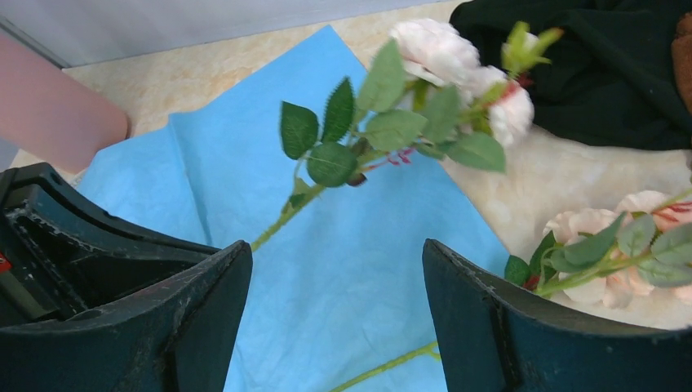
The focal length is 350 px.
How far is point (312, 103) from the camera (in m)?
0.452
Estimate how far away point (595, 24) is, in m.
0.303
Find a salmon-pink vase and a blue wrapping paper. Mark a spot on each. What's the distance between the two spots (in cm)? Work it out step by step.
Salmon-pink vase: pixel (61, 122), depth ≈ 46.2 cm
Blue wrapping paper: pixel (193, 180), depth ≈ 45.8 cm
Gap across the image ≈ 19.5 cm
Depth gap = 46.2 - 45.8 = 0.4 cm
Total distance = √(gap across the image² + depth gap²) = √(19.5² + 0.4²) = 19.5 cm
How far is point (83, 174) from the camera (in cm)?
50.9
